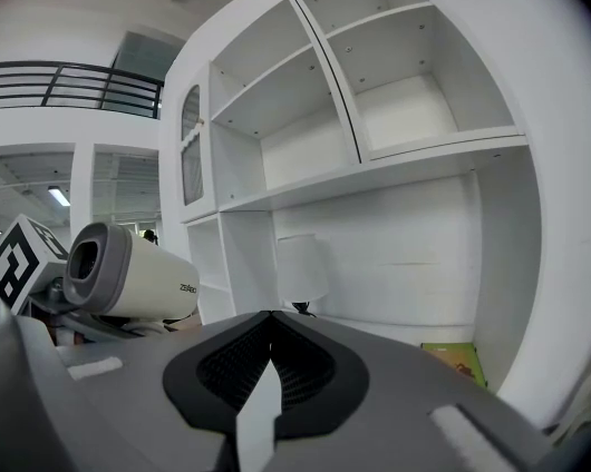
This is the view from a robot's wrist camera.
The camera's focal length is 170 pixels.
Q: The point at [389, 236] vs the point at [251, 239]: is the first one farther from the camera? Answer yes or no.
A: no
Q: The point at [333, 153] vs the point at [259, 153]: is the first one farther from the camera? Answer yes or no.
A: no
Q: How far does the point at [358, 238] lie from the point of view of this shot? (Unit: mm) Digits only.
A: 515
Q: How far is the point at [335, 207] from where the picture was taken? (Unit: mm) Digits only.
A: 543
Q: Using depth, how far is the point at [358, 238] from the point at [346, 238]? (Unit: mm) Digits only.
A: 39
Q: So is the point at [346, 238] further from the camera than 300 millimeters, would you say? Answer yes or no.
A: yes
